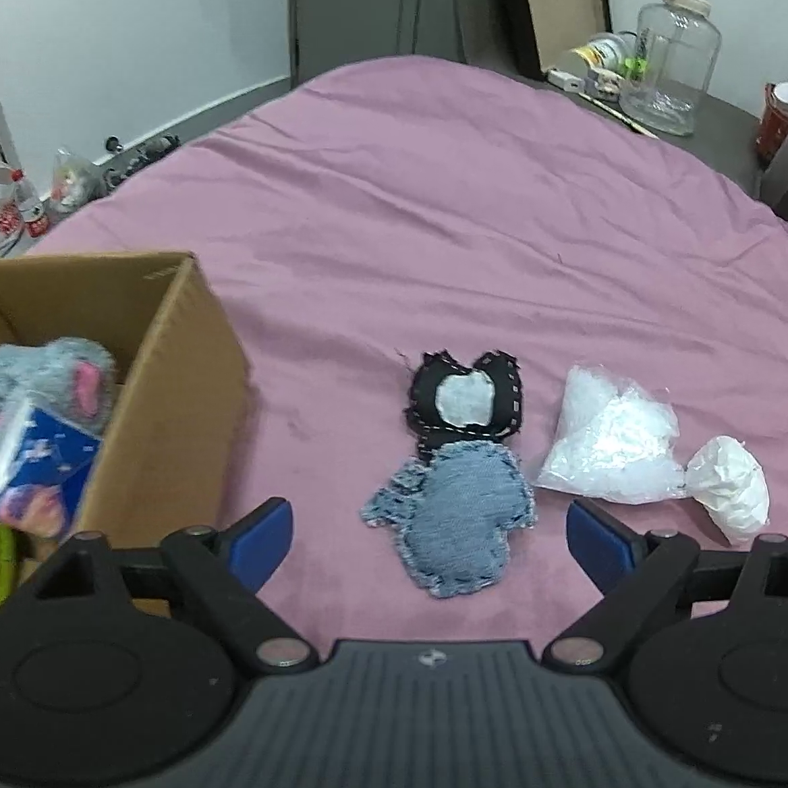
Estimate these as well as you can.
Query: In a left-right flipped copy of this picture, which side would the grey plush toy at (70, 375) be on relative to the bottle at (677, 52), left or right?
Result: right
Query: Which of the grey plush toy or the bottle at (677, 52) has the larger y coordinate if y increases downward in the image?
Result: the grey plush toy
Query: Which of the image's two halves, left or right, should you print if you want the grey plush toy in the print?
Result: left
